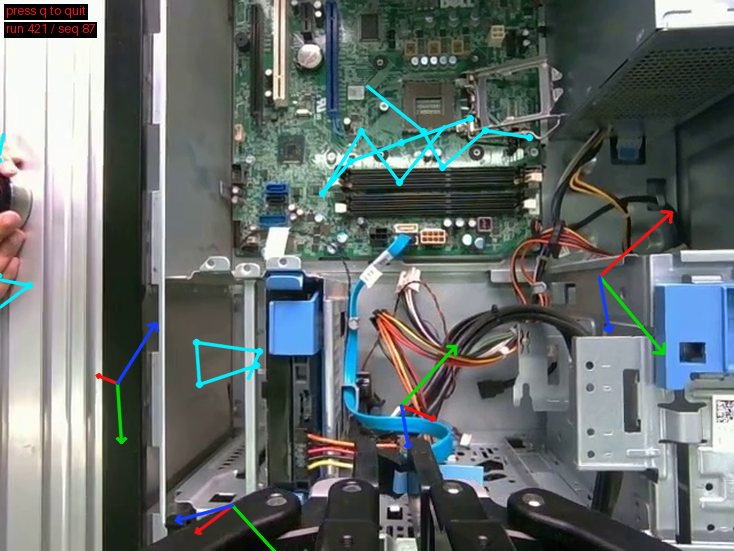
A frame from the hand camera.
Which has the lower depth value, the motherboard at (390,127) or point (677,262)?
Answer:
point (677,262)
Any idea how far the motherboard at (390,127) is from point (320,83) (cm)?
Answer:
6.8 cm
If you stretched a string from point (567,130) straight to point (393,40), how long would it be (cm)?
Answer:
15.1 cm
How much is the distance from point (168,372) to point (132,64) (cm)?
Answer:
16.4 cm
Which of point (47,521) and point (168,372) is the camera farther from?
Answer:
point (47,521)
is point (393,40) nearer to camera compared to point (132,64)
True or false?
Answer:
false
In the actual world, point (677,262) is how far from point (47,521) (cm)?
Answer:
50.6 cm
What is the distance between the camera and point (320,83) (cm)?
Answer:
36.3 cm
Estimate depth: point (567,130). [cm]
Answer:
34.0 cm
